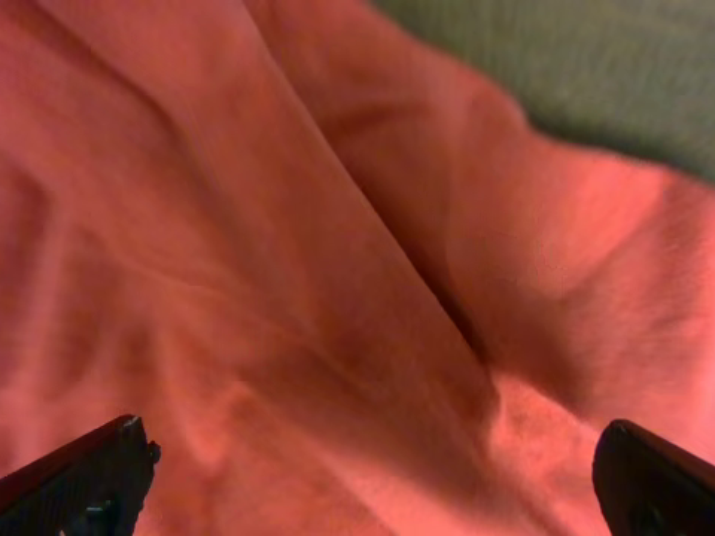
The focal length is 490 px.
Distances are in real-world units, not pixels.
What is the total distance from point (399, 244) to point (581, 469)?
8.0 cm

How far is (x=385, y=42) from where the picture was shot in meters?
0.13

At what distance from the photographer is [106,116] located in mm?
130

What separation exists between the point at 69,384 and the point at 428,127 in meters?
0.12

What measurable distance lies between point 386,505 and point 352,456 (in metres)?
0.02

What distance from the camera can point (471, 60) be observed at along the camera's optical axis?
129 mm

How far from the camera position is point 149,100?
13.0 centimetres

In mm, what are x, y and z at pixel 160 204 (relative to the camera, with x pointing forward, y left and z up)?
(129, 52, 17)

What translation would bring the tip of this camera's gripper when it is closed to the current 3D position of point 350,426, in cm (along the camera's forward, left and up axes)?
(3.4, 0.5, -0.8)

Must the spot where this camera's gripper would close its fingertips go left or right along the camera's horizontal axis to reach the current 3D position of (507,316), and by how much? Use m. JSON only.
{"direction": "right", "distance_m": 0.037}

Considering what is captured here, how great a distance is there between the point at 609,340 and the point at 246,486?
0.10m

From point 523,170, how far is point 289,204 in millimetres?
64

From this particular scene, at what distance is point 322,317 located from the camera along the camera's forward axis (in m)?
0.13

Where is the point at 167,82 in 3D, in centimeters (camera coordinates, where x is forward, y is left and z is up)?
(12.9, 5.0, 4.9)

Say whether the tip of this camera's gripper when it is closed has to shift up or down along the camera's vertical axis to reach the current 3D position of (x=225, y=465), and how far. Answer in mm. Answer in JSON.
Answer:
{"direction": "down", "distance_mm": 19}

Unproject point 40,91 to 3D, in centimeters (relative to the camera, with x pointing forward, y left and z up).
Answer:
(12.9, 8.4, 4.7)

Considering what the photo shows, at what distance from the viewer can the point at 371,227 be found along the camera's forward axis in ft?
0.43

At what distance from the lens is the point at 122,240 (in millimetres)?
130

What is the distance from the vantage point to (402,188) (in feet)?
0.43

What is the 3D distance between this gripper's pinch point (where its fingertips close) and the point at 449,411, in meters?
0.04

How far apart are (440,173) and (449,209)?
0.01 m

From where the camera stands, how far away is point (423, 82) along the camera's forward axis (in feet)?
0.43
